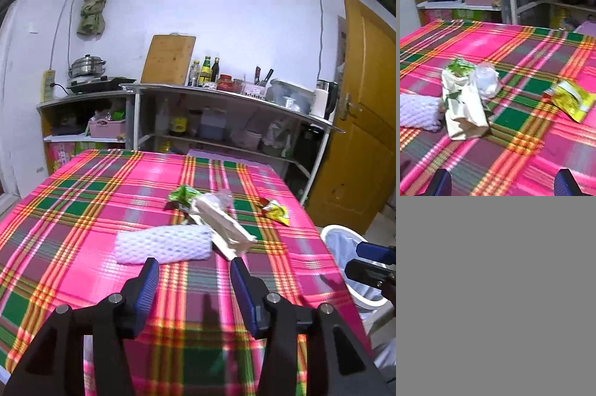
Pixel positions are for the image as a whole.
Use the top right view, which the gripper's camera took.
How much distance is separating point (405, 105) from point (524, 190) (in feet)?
0.593

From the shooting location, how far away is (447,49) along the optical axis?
0.480 metres

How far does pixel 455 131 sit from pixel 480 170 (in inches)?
2.31

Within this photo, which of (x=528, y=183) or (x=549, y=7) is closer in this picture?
(x=528, y=183)

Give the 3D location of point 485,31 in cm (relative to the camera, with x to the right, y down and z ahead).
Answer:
(-3.0, -16.0, 53.9)

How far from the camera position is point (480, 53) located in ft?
1.453

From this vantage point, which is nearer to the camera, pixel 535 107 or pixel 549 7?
pixel 535 107

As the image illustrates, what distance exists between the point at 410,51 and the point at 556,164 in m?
0.429

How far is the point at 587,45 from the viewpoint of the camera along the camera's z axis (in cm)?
42.5

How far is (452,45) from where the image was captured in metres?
0.493

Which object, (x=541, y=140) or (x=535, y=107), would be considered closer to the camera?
(x=541, y=140)

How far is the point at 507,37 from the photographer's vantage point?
19.28 inches

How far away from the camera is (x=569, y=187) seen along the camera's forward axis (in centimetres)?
8.6

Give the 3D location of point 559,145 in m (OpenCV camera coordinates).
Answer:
(0.065, 0.050, 0.237)

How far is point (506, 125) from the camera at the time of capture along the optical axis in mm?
273

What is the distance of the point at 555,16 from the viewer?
128.6 centimetres

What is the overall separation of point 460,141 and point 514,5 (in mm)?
900
